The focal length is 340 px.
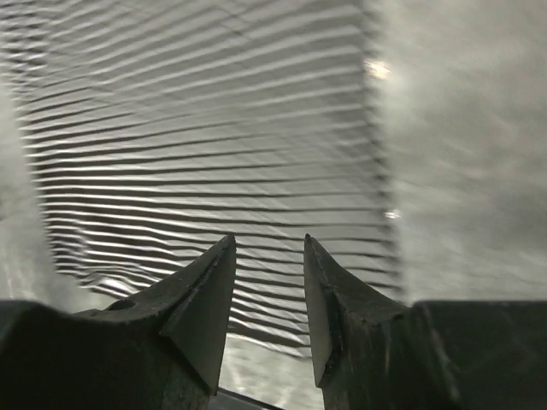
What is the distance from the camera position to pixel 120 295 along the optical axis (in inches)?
14.61

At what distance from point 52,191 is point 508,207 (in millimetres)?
439

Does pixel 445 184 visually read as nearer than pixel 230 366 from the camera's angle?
Yes

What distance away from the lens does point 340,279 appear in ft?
0.310

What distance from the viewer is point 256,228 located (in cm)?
24.3

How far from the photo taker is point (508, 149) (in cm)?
15.3

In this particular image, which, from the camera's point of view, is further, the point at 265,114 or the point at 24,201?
the point at 24,201

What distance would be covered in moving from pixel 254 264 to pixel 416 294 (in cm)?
11.6

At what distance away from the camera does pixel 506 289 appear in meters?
0.169

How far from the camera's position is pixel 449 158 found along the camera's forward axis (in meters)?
0.167

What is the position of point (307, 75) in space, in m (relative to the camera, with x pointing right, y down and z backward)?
(0.016, -0.074, -0.193)

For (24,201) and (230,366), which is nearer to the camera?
(230,366)

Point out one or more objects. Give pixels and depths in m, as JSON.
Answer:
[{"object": "striped cloth", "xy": [214, 128], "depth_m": 0.238}]

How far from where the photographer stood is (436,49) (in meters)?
0.157

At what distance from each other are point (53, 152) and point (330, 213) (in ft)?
1.063

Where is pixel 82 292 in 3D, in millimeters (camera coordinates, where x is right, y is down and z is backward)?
(-249, 112, -418)

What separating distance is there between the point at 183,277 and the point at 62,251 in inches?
15.87

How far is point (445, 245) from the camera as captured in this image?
0.587ft
